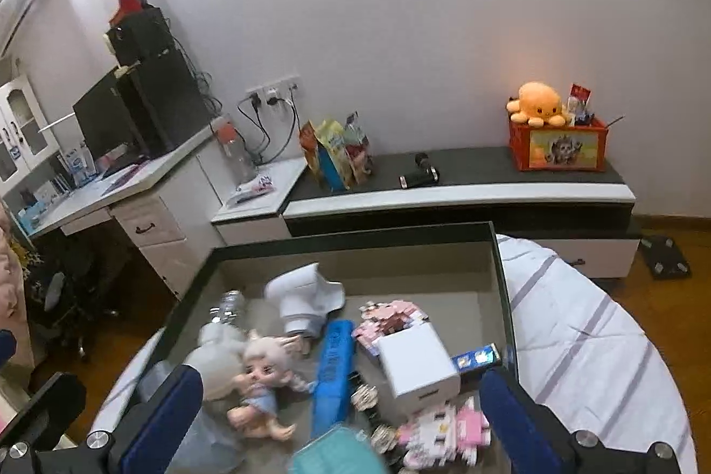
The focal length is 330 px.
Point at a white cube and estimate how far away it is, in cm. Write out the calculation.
Pixel: (418, 370)
Edge pixels: (387, 380), (449, 355)
Span in pixels = √((449 − 387)² + (380 − 355)²) = 67 px
Actual span ≈ 3.9 cm
Distance = focal length × actual span / span in pixels = 330 × 3.9 / 67 = 19.2 cm
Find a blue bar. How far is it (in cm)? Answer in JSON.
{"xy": [331, 374], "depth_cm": 23.5}
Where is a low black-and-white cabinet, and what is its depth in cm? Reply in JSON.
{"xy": [452, 196], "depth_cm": 90.5}
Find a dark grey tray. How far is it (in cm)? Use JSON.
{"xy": [504, 337], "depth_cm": 19.0}
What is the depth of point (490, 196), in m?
0.858
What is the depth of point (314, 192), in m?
1.142
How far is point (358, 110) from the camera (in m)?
1.120
